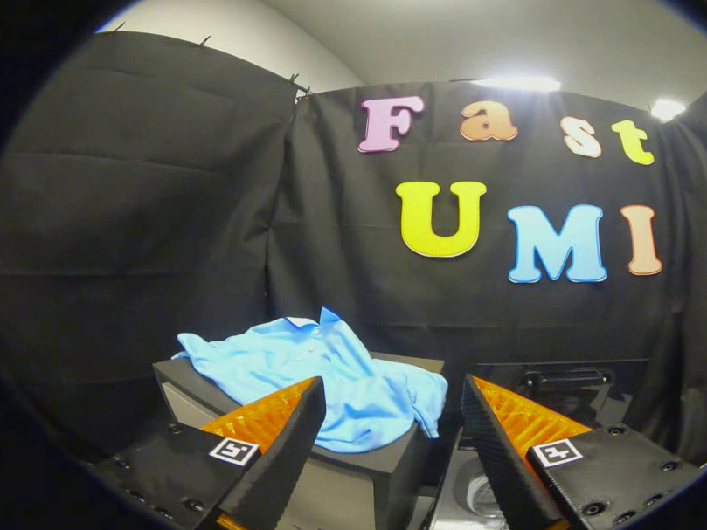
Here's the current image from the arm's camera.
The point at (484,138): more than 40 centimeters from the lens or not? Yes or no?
yes
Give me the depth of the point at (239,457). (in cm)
around 6.3 centimeters
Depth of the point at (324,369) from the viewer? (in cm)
around 34.0 centimeters
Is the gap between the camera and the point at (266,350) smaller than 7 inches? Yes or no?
no
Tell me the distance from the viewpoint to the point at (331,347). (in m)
around 0.408 meters
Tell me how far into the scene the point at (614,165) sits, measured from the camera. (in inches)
around 26.7 inches
